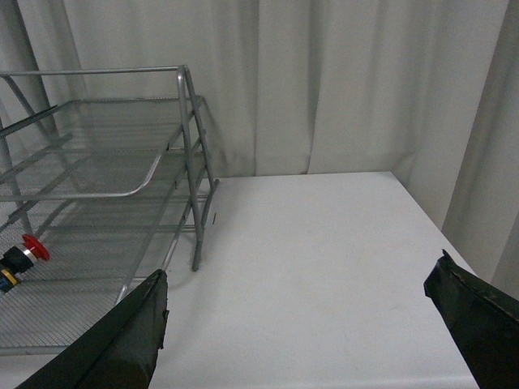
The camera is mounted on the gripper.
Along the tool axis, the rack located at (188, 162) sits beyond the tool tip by 37.0 cm.
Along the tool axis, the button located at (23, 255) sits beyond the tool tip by 19.2 cm.
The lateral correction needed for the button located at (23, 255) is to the left.
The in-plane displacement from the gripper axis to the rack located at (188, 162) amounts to 11.6 cm left and 12.6 cm down.
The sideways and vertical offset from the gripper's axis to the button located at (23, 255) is 26.4 cm left and 15.7 cm down.
